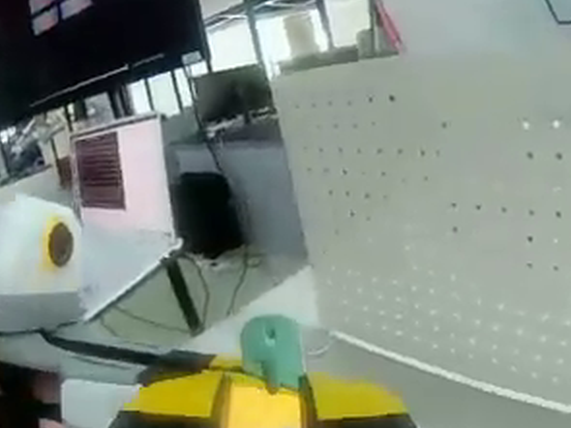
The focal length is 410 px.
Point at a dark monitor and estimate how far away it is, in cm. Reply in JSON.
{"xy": [225, 93], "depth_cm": 314.0}
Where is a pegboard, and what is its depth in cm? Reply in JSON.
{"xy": [552, 287], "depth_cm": 29.0}
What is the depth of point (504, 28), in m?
2.214
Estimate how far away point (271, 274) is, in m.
2.659
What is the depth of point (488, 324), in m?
0.354
